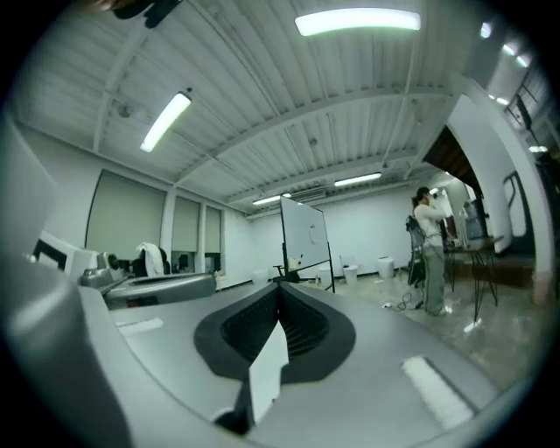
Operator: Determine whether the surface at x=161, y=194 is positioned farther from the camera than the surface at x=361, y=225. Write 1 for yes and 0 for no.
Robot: 0
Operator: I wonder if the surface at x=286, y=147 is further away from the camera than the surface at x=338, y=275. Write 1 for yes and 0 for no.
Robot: 0
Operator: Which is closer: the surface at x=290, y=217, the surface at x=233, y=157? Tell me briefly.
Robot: It's the surface at x=290, y=217.
